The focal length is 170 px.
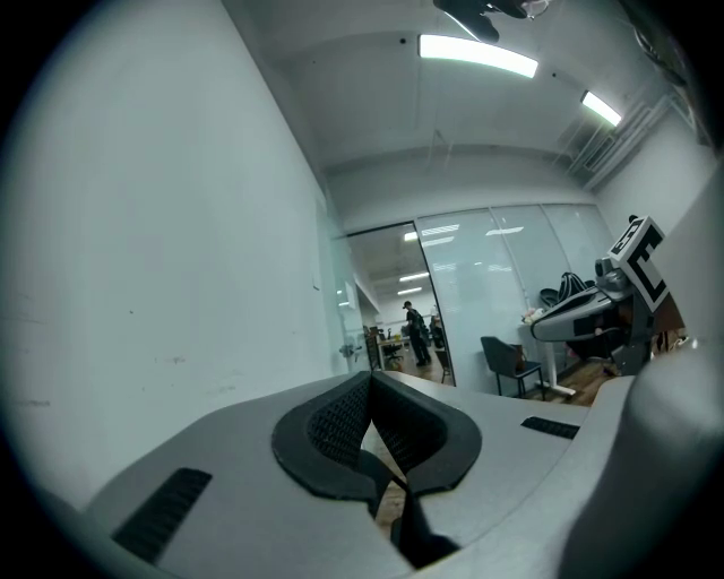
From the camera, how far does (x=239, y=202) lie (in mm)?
475

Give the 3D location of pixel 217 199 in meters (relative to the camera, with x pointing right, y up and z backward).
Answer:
(-0.441, 0.270, -0.382)

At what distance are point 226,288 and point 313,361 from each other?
1.841 ft

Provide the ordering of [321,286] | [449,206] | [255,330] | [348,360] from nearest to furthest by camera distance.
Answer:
[255,330]
[348,360]
[321,286]
[449,206]

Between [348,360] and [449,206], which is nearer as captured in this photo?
[348,360]

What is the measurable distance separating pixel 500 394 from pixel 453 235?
1.890 m

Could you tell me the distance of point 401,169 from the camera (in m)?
2.148

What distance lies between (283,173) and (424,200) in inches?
71.29

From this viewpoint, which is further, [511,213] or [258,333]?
[511,213]

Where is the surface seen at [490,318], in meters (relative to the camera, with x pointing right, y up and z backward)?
(1.391, -0.321, -1.653)

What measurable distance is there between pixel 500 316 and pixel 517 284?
48.1cm

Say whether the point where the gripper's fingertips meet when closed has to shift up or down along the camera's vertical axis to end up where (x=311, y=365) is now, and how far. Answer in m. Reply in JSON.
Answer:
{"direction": "down", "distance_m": 0.318}

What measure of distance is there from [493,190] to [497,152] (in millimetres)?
1021

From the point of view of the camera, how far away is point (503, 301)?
5.462 ft

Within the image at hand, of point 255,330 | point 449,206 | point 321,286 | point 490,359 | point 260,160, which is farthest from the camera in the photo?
point 449,206

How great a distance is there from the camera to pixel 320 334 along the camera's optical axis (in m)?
0.966

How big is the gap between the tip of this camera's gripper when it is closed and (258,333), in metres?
0.521

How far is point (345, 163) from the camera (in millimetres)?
2055

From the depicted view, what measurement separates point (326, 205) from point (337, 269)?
29.89 inches

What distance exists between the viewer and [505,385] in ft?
4.712

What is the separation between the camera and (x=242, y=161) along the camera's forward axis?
1.593 ft

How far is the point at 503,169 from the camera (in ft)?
6.374

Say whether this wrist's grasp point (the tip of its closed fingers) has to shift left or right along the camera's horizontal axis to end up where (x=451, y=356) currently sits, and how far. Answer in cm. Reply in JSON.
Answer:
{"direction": "right", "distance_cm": 90.3}

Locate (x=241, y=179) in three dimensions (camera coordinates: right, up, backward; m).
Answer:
(-0.458, 0.408, -0.485)

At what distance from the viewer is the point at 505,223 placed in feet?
6.053

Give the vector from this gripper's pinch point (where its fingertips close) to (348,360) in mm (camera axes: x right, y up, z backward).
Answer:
(-107, -368, -864)
